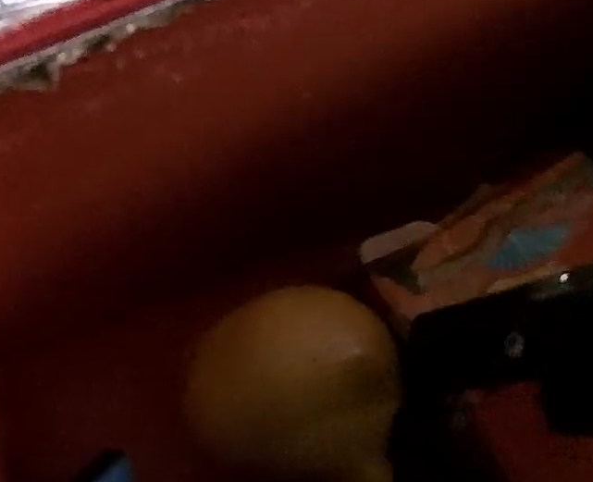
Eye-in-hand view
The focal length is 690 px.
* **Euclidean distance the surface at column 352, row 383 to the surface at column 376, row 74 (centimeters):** 7.5
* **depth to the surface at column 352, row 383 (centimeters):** 16.1
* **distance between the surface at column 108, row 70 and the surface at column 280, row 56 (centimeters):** 3.8
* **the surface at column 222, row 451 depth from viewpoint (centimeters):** 16.5
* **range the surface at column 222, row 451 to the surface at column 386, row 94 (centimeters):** 9.9
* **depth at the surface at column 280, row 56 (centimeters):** 14.7
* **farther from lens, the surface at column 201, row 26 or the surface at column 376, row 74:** surface at column 376, row 74
